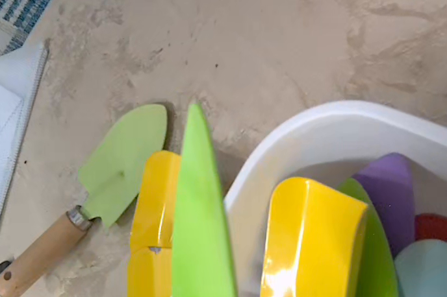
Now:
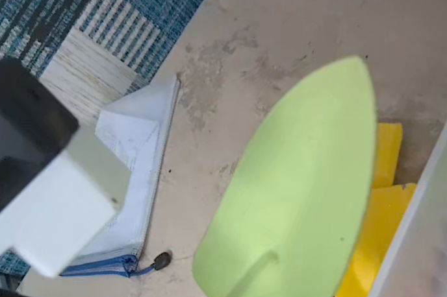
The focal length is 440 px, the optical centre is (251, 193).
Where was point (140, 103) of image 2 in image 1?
[9, 70]
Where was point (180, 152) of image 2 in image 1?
[37, 141]
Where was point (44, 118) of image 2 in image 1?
moved
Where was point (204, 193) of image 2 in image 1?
[51, 198]
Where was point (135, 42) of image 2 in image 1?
out of view
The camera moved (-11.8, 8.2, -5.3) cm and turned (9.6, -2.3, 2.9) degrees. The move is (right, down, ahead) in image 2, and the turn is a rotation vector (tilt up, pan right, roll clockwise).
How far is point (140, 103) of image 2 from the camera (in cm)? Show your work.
Same point in image 1: (9, 70)
Lens distortion: small, but non-square pixels can throw off triangulation
Depth ~ 59.6 cm
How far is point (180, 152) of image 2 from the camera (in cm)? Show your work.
Same point in image 1: (37, 141)
Lens distortion: small
Without the rotation = (37, 141) rotated by (-9.6, 2.3, -2.9) degrees = (59, 225)
Disparity in x = 59 - 180 = -121 px
Pixels from centre = 59 - 251 = -192 px
Depth = (focal length * move right - pixels from centre * move ahead) / disparity = (440 * (-11.8) - (-192) * (-5.3)) / (-121) = (-5192 - 1017.6) / (-121) = -6209.6 / (-121) = 51.3 cm
